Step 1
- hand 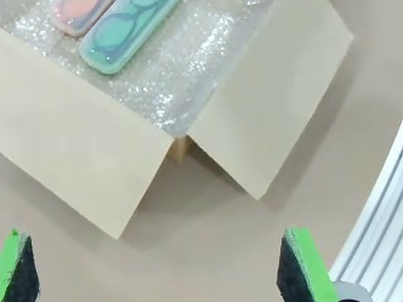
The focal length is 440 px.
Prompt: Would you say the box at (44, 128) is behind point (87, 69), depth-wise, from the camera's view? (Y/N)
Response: N.

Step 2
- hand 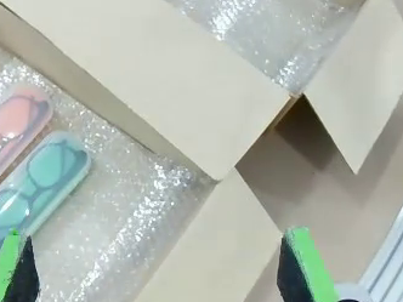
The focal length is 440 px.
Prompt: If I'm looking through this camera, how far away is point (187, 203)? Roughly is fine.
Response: 50 cm.

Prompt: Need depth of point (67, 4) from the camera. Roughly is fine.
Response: 46 cm.

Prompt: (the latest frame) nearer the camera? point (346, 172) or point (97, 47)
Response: Point (97, 47).

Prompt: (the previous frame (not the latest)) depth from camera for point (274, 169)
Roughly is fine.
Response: 47 cm.

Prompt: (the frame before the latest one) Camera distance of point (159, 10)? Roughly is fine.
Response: 53 cm.

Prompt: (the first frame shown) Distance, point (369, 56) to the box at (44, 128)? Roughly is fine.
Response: 42 cm.

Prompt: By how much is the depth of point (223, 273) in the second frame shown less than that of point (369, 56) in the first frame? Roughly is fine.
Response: 15 cm.

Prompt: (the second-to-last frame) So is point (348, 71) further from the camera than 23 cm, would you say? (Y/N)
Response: Y.

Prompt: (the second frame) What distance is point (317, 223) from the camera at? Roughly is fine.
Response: 52 cm.

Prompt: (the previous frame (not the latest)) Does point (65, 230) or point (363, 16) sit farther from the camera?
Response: Point (363, 16).

